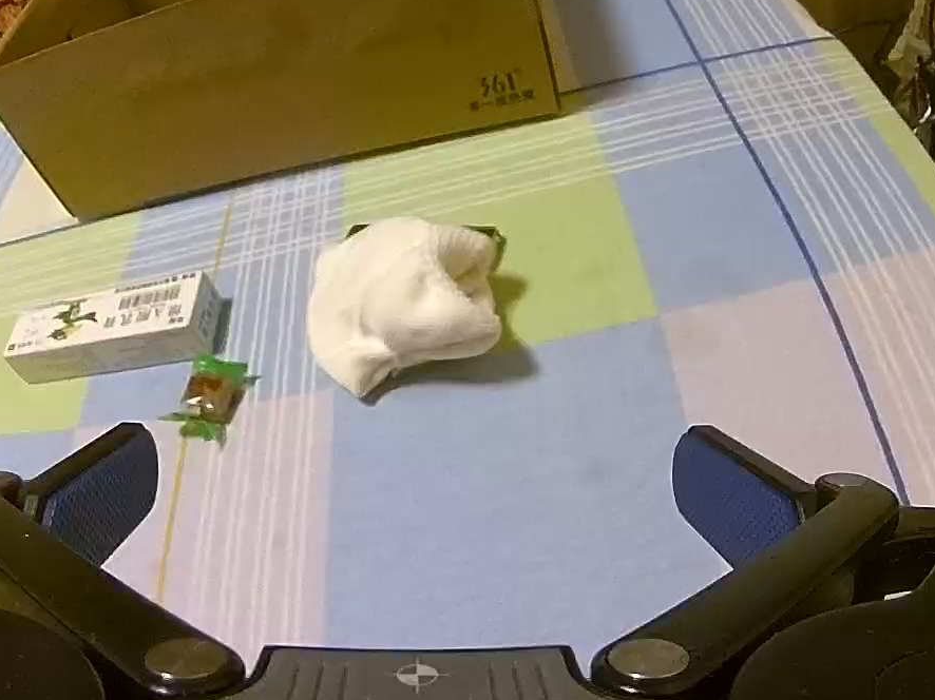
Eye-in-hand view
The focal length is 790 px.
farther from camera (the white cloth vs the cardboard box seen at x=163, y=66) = The cardboard box
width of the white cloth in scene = 9.0 cm
